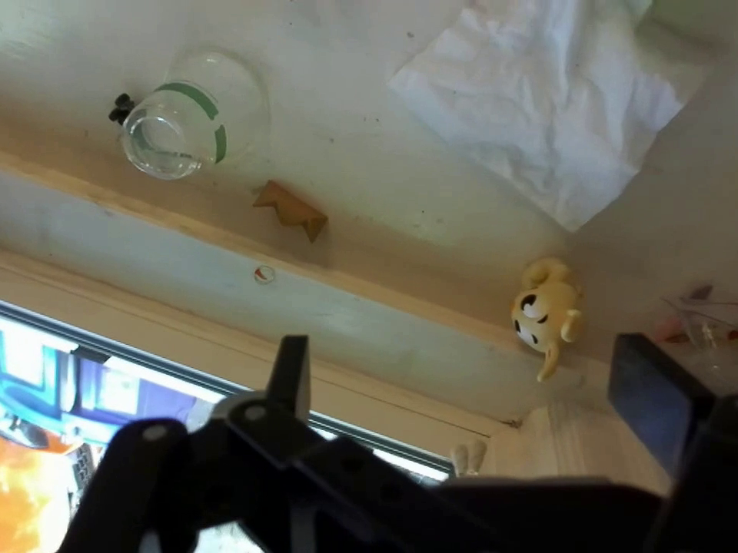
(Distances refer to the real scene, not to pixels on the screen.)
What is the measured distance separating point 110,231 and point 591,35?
0.410 m

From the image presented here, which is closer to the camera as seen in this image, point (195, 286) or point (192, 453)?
point (192, 453)

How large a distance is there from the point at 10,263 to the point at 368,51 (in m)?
0.366

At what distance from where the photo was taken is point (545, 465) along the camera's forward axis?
0.449 m

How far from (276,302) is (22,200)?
235mm

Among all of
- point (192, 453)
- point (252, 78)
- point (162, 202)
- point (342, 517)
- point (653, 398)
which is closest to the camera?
point (342, 517)

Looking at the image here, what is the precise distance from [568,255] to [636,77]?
0.161 m

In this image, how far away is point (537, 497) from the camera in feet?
0.307

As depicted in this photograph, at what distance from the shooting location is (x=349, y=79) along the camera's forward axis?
1.463 ft

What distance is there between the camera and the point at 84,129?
50.7 cm

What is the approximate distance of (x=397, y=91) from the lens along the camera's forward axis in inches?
17.40

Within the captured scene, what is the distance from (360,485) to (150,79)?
0.470 m

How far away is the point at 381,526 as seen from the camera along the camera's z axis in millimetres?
78

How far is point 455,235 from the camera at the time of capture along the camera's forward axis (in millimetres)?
505

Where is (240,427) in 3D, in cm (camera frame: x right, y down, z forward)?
(-2.5, 3.0, 11.0)

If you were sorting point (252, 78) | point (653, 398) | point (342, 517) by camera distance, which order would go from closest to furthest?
point (342, 517) < point (653, 398) < point (252, 78)

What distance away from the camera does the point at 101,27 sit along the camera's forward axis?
0.456m

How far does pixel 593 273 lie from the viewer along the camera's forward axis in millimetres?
504

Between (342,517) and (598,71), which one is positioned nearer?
(342,517)

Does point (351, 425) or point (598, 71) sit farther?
point (351, 425)

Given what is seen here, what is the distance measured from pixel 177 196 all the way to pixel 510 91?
0.310 m

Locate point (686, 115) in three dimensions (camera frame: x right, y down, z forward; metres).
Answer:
(0.235, -0.119, 0.425)

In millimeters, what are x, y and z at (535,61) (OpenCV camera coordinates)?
(118, -153, 404)
